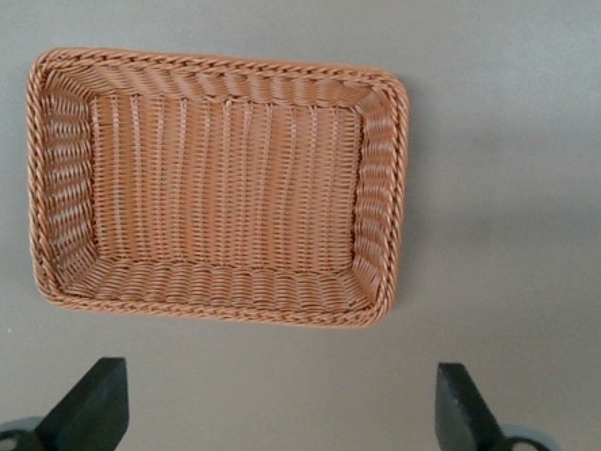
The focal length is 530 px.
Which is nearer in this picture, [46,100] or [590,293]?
[46,100]

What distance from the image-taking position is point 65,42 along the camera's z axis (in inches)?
20.20

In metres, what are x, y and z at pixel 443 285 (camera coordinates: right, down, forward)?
(0.153, 0.063, 0.562)

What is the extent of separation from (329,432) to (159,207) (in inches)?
12.31

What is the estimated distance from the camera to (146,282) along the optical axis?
0.538 metres

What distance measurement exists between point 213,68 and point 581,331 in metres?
0.476

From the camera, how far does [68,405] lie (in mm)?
126

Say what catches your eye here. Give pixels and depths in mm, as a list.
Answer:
- brown basket (383, 201): 493 mm

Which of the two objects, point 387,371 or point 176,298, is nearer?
point 176,298

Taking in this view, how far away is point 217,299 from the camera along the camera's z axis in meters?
0.523

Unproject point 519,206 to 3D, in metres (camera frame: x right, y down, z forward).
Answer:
(0.229, -0.020, 0.542)

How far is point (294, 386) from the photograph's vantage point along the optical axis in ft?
1.936

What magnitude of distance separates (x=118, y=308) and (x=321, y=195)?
22.7 cm

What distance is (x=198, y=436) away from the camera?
1.983 ft

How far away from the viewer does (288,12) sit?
0.503 metres

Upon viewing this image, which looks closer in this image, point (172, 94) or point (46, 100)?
point (46, 100)

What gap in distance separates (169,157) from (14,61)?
180 millimetres

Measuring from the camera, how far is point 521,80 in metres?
0.514
